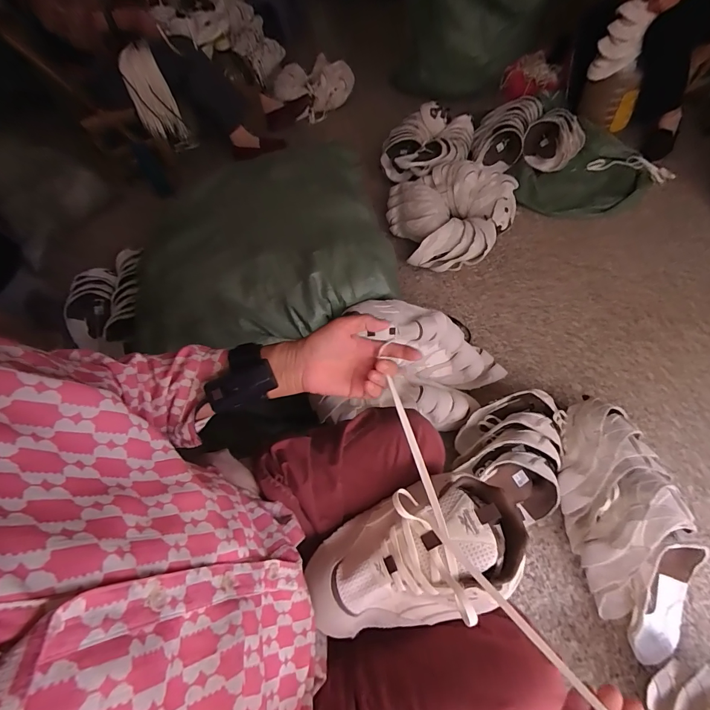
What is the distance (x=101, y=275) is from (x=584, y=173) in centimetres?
166.6

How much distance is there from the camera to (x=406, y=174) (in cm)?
133.1

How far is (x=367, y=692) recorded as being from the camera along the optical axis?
0.35 m

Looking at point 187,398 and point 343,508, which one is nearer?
point 187,398

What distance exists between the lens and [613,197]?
1258 millimetres

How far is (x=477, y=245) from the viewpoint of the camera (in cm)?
109.1

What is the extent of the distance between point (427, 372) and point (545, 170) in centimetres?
94.2

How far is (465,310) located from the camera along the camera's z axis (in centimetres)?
109.8

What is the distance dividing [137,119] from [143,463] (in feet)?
5.35

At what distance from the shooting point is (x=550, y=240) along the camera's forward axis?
1.23m

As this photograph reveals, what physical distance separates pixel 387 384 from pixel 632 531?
0.55 m

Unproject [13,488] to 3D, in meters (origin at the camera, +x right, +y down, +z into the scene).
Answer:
(-0.175, 0.068, 0.191)

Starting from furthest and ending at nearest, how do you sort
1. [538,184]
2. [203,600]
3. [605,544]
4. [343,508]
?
[538,184] > [605,544] > [343,508] > [203,600]

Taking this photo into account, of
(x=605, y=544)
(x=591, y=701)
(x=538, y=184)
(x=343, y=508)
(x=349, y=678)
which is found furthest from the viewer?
(x=538, y=184)

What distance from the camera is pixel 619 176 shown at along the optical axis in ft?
4.26

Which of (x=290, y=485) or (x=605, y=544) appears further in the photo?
(x=605, y=544)

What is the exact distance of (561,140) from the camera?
1298 millimetres

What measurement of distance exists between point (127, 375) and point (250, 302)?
487mm

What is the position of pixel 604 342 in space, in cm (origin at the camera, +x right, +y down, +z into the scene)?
(67.5, -3.4, 100.7)

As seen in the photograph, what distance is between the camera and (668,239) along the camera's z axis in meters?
1.16

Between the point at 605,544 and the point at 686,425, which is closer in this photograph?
the point at 605,544

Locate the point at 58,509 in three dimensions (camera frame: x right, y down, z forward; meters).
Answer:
(-0.160, 0.084, 0.201)

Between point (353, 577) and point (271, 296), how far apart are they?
23.58 inches
